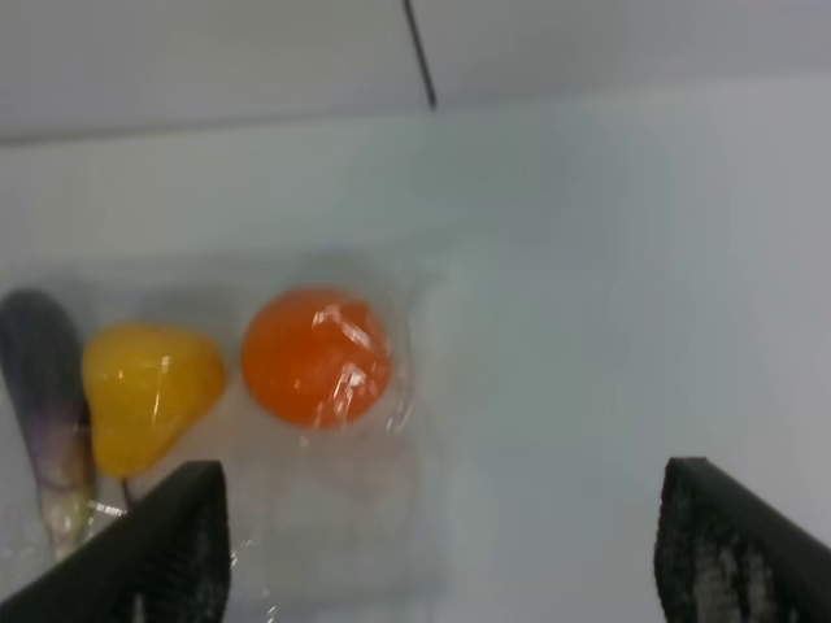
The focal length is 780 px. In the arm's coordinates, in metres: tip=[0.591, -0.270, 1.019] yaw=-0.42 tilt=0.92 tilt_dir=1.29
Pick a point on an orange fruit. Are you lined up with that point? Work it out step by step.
Orange fruit: pixel (314, 357)
Going straight down, the gripper lands: below the image
Error right in the image: about -0.092 m
Error up in the image: about 0.143 m
Image right, in the arm's axes = (cos(yaw), sin(yaw)) = (cos(-0.42), sin(-0.42)) = (0.913, -0.408)
Image up, in the arm's axes = (-sin(yaw), cos(yaw)) = (0.408, 0.913)
Move = error right * image right + error up * image up = -0.092 * (0.913, -0.408) + 0.143 * (0.408, 0.913) = (-0.026, 0.168) m
Goal = tip + move = (0.591, -0.270) + (-0.026, 0.168) = (0.565, -0.102) m
Length of the move = sqrt((-0.026)^2 + 0.168^2) = 0.170 m
Lined up (within 0.02 m)? 0.170 >= 0.02, so no
